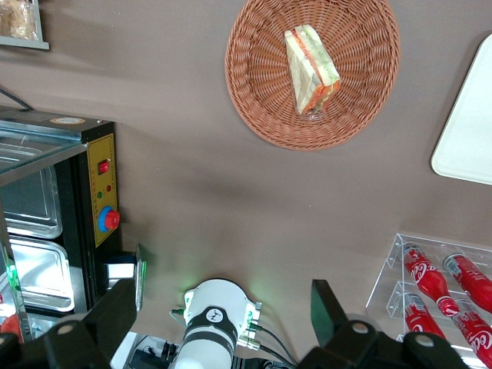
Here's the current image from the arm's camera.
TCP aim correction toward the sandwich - right: 5 inches, up: 7 inches
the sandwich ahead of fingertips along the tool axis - 13 inches
